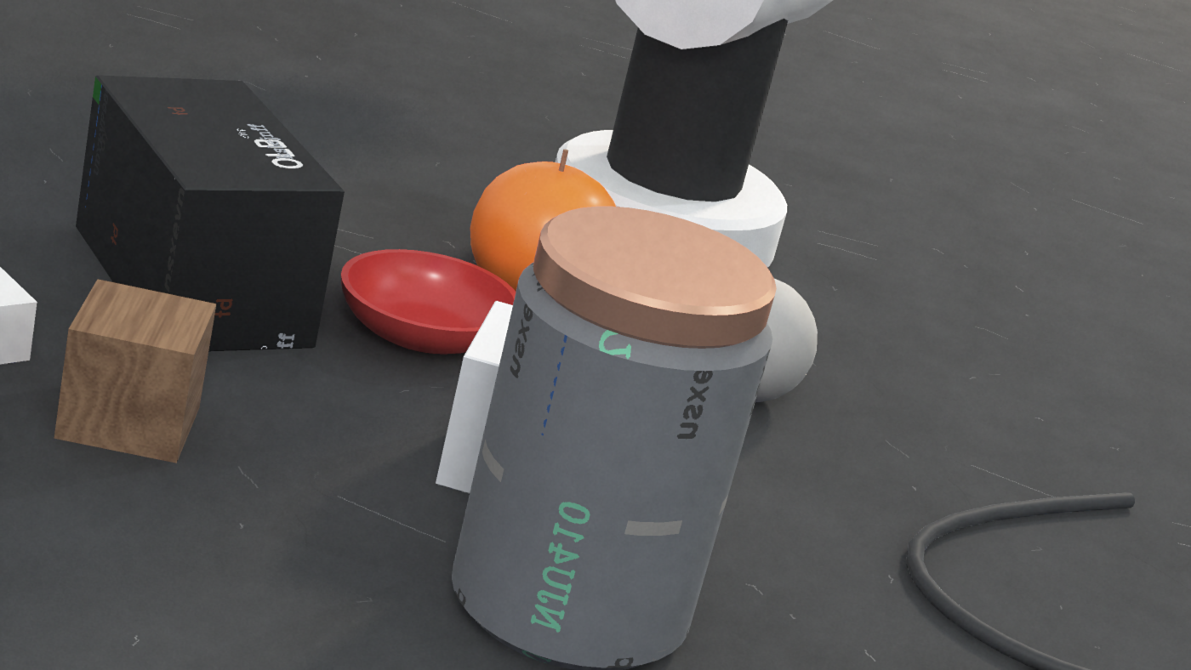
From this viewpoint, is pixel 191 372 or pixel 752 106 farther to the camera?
pixel 752 106

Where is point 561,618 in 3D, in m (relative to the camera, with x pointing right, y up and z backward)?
(-0.011, -0.094, -0.694)

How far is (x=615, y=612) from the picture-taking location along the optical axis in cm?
69.4

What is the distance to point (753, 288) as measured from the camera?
676 millimetres

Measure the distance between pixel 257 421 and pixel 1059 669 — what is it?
1.050 ft

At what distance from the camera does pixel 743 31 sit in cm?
98.8

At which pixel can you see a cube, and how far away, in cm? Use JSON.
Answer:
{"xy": [134, 371], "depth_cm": 75.7}

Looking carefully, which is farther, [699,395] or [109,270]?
[109,270]

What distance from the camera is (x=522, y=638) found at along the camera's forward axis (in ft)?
2.299

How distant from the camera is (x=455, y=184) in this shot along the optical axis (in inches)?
42.90

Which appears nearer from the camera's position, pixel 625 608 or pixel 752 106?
pixel 625 608

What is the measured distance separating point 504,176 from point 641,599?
31.2cm

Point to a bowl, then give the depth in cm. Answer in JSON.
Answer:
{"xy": [422, 298], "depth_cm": 94.0}

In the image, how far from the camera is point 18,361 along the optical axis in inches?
32.02

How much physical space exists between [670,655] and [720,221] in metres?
0.346

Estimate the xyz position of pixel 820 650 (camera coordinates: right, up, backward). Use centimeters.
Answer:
(8.2, -11.4, -75.6)

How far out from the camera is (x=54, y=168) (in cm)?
99.2

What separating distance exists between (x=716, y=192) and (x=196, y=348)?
0.364 metres

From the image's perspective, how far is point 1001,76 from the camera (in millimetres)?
1530
